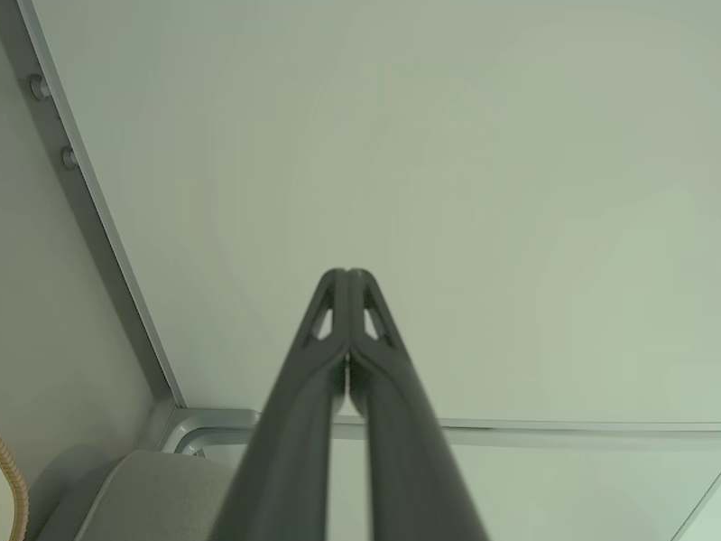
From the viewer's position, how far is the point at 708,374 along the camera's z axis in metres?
0.779

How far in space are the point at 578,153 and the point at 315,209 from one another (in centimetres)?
35.7

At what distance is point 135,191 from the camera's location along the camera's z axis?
632mm

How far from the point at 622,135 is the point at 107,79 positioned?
2.168ft

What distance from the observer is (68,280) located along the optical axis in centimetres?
66.3

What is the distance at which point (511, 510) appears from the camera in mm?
1052

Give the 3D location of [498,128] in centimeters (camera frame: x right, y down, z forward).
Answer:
(17.5, -18.1, 56.1)

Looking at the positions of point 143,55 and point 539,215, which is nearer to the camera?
point 143,55

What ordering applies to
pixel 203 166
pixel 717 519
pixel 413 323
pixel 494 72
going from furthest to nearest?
pixel 717 519
pixel 413 323
pixel 203 166
pixel 494 72

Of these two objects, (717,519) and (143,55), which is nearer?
(143,55)

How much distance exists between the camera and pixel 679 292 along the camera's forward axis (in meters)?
0.678

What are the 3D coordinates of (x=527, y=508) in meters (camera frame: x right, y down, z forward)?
(0.387, 0.551, 1.041)

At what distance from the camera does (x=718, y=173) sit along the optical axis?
56.7 cm

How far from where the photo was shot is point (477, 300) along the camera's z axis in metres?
0.717

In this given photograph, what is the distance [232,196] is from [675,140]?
0.585m

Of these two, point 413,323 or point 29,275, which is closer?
point 29,275

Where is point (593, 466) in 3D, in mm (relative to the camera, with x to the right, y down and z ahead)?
(491, 413, 951)

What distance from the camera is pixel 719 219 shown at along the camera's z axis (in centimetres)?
60.4

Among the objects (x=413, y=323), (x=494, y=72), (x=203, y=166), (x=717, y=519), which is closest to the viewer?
(x=494, y=72)

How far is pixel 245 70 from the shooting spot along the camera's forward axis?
53.5 centimetres

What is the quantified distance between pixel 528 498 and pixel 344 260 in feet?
2.459

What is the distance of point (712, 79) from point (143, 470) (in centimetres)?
92.8

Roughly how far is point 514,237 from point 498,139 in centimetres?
15.2
